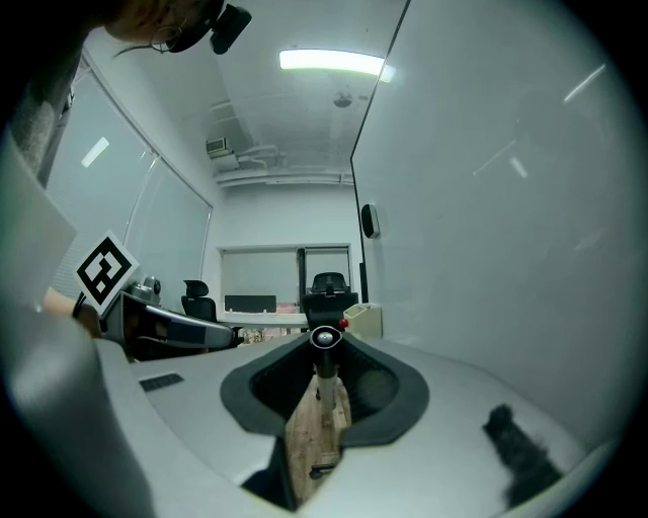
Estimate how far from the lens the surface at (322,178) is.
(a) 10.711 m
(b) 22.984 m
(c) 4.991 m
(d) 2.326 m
d
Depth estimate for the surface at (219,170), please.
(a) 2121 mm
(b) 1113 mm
a
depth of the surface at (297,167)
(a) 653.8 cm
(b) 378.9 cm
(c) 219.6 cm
c
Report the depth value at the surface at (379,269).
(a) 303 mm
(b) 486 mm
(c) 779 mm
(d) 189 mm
b
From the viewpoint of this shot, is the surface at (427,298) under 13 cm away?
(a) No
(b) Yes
a
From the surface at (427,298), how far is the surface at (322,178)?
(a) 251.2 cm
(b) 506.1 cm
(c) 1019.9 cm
a
